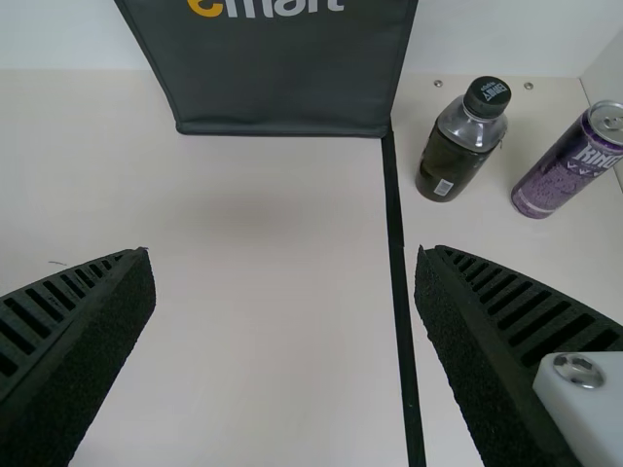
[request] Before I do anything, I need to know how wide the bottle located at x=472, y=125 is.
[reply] ~2.6in
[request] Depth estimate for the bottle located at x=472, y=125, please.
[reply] ~15.0in
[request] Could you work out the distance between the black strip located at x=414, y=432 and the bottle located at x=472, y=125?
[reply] ~12.4in
